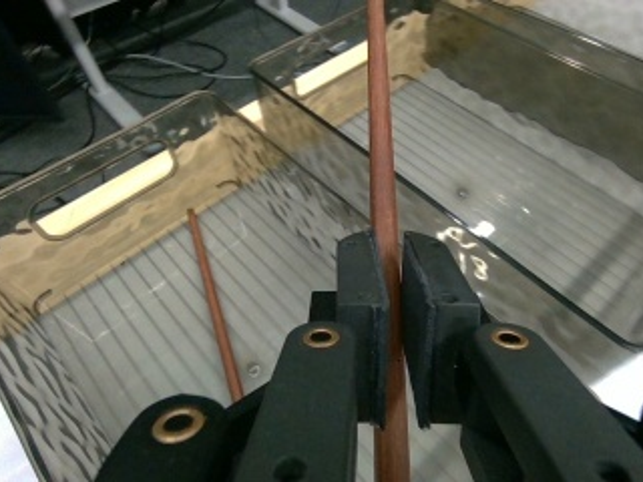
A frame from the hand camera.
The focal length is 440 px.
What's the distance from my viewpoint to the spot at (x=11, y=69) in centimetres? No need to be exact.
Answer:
114 cm
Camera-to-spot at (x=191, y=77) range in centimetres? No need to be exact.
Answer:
152 cm
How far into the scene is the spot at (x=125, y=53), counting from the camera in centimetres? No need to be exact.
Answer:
159 cm
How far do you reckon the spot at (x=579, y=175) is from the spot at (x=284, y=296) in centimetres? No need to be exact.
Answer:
23 cm
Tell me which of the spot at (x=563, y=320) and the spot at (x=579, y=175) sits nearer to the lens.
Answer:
the spot at (x=563, y=320)
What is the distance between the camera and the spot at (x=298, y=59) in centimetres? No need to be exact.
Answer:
30 cm
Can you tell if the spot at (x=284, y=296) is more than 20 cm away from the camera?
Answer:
yes
